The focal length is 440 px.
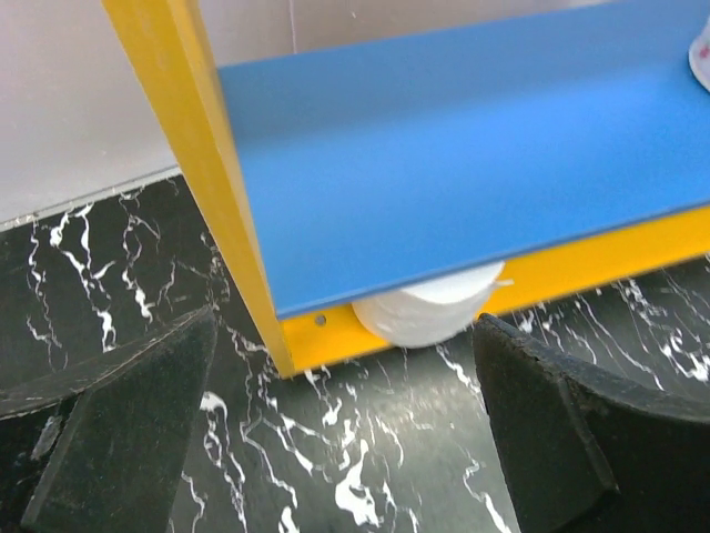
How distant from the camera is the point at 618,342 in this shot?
1.258 ft

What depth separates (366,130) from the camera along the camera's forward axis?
0.975 ft

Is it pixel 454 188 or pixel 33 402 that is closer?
pixel 33 402

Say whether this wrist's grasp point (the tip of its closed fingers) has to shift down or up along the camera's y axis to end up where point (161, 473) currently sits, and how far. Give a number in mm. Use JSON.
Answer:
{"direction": "down", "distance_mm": 33}

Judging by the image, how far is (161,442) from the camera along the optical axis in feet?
0.36

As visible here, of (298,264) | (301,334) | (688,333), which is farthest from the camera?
(688,333)

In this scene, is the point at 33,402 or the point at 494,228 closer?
the point at 33,402

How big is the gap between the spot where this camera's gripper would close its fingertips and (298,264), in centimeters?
10.6

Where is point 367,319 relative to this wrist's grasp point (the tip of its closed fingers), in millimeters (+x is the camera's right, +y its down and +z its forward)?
(18, 21, 196)

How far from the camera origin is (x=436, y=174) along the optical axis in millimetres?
281

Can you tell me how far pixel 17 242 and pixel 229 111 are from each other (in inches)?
10.69

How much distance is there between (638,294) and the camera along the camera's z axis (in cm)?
40.5

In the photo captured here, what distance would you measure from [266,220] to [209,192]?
5.07 inches

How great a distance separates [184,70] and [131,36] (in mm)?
12

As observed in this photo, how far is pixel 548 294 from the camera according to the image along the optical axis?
0.39 metres

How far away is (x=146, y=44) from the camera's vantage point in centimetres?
9.0

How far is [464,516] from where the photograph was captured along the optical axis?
320 millimetres

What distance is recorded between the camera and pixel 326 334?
1.198ft

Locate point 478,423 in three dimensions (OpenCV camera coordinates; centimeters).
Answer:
(10.6, 12.4, 35.0)

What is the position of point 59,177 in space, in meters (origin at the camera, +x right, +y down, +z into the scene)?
(-0.279, -0.089, 0.417)

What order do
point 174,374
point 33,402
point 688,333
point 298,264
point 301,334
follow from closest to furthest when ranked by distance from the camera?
1. point 33,402
2. point 174,374
3. point 298,264
4. point 301,334
5. point 688,333

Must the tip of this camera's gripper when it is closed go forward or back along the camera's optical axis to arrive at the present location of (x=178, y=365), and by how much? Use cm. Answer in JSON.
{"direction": "back", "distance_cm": 2.9}

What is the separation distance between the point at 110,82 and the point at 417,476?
1.361ft

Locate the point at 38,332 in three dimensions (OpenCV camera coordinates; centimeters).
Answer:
(-26.8, 5.5, 37.3)

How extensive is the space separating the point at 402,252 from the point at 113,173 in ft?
1.10

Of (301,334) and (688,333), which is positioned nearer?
(301,334)

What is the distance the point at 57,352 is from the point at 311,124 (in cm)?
28.7
